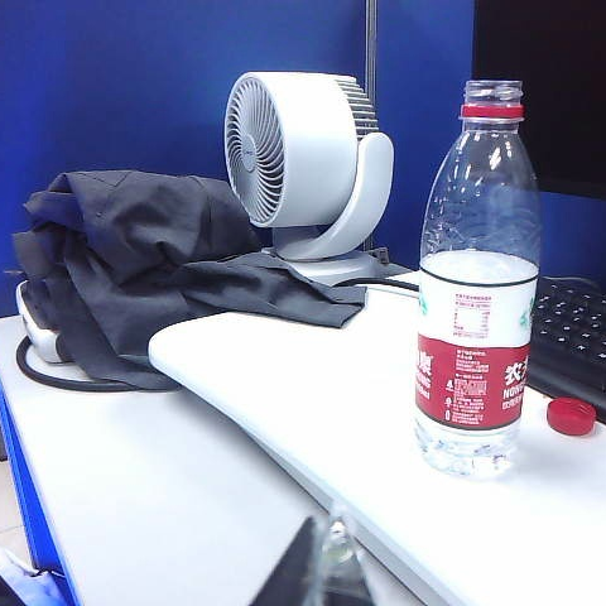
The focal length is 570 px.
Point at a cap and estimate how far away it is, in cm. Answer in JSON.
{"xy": [571, 417], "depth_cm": 39.6}
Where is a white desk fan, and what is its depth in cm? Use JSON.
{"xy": [299, 166], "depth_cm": 68.3}
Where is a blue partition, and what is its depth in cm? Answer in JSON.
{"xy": [116, 76], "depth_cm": 73.3}
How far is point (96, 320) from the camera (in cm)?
56.7
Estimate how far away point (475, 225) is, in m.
0.295
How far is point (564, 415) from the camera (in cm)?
39.9
